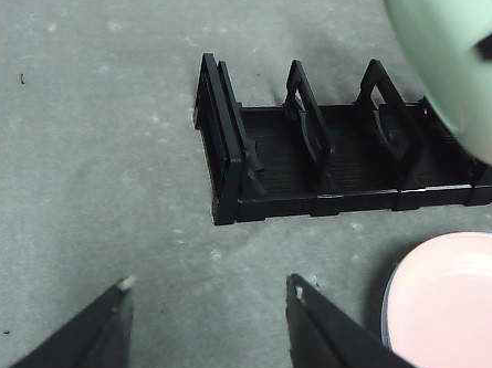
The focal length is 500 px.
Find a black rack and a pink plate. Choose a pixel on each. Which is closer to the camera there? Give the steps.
Black rack: at (299, 157), depth ≈ 45.1 cm
Pink plate: at (471, 297), depth ≈ 38.5 cm
Compare the depths: 38.5 < 45.1
Answer: pink plate
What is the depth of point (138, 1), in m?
0.586
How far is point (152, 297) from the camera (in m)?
0.355
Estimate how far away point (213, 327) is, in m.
0.347
